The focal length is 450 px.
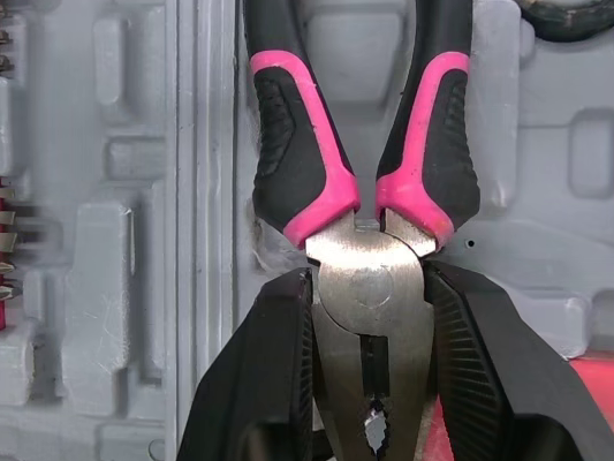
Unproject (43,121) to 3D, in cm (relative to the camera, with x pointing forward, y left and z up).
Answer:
(14.3, 8.2, 3.4)

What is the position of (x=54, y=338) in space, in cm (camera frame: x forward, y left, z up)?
(14.1, 7.8, -3.3)

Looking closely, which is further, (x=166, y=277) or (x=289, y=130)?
(x=166, y=277)

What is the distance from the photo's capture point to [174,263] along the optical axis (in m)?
0.129

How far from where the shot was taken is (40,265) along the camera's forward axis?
0.468 ft

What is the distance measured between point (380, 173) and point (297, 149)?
0.018 m

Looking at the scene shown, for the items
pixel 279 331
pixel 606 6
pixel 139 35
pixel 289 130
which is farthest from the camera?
pixel 139 35

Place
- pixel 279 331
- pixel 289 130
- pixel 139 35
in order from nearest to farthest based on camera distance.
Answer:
pixel 279 331 → pixel 289 130 → pixel 139 35

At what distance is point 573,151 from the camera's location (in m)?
0.119

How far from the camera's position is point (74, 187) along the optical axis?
0.142 m

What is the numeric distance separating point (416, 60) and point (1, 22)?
12.8 cm

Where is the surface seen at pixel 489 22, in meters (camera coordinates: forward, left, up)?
(0.118, -0.048, 0.055)

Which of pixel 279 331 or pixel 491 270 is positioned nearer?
pixel 279 331

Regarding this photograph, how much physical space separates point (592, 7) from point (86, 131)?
14.6 cm

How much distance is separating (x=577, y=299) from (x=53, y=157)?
6.15 inches

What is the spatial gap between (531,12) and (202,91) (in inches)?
3.58

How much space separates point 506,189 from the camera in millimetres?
117

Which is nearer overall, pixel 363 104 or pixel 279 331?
pixel 279 331

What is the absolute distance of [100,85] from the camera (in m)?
0.140

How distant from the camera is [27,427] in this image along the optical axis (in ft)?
0.478

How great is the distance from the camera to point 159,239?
5.22 inches

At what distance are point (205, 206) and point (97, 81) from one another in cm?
5.4

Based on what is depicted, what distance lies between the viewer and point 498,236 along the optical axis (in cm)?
12.1
